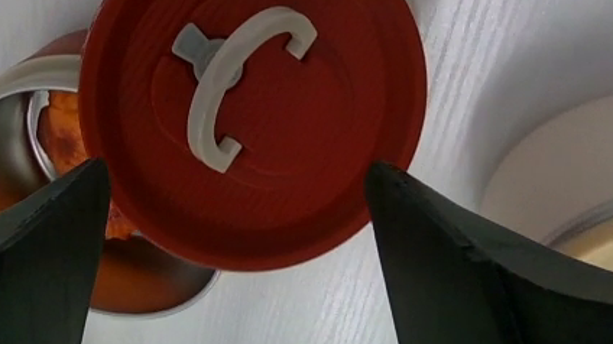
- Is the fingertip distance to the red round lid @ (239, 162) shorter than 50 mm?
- yes
